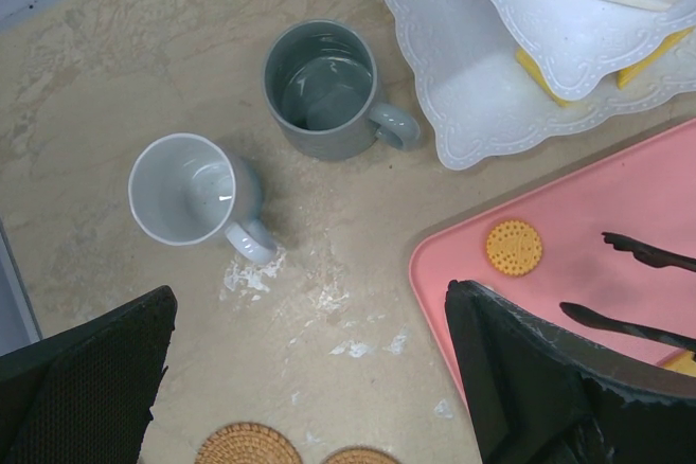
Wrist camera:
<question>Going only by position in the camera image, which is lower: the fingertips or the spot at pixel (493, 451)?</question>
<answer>The spot at pixel (493, 451)</answer>
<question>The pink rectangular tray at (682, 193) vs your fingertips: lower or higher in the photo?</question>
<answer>Higher</answer>
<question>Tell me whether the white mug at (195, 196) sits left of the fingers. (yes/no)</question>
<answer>Yes</answer>
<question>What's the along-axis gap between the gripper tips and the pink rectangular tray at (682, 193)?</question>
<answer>About 8 inches</answer>
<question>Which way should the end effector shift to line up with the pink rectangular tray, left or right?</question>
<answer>Right</answer>
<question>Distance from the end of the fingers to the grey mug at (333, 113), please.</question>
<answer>About 12 inches</answer>
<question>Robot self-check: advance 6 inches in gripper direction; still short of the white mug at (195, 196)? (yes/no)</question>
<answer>Yes</answer>
